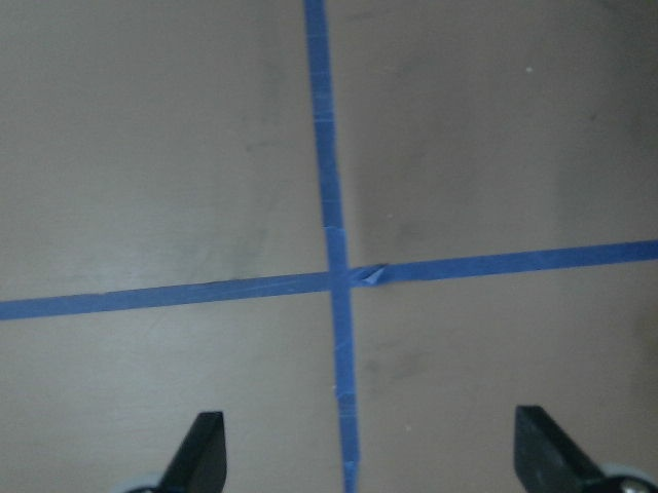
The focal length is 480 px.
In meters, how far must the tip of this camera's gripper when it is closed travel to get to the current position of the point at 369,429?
0.099

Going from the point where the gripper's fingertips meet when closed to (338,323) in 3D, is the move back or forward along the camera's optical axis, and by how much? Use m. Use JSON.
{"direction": "forward", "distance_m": 0.079}

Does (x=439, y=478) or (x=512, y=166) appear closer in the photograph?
(x=512, y=166)

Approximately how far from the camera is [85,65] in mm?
214

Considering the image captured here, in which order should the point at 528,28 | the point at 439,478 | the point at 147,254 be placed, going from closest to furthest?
the point at 528,28
the point at 147,254
the point at 439,478

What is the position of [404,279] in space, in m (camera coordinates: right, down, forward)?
(0.036, 0.016, 0.235)

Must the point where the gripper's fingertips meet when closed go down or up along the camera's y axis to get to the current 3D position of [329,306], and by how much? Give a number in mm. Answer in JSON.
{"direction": "up", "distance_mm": 29}

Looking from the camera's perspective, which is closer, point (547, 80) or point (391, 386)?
point (547, 80)

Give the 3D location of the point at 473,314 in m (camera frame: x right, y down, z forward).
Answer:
(0.071, 0.033, 0.238)

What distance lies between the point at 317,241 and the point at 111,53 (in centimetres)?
12.6

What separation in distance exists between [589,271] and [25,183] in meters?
0.275

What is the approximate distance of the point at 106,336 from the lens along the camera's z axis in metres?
0.241

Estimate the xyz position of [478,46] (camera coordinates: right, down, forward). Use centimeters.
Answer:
(6.6, -9.0, 21.2)

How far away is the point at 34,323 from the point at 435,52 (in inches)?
9.21

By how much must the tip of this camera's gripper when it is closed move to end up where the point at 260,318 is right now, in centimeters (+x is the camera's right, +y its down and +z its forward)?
(-4.7, -2.2, 7.9)

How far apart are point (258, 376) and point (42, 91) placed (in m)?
0.169

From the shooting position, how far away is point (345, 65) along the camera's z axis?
0.702 ft

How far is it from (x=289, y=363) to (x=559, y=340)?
13.7 cm

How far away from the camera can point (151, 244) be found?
0.232 metres

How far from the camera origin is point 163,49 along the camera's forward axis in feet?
0.698

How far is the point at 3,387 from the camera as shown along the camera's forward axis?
248 mm

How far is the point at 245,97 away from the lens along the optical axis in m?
0.217

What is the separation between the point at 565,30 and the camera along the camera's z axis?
21.0 centimetres

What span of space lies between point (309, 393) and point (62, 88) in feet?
0.617

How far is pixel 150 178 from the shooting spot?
0.737 ft

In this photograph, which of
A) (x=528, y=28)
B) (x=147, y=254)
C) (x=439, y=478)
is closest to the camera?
(x=528, y=28)

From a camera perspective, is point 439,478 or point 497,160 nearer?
point 497,160
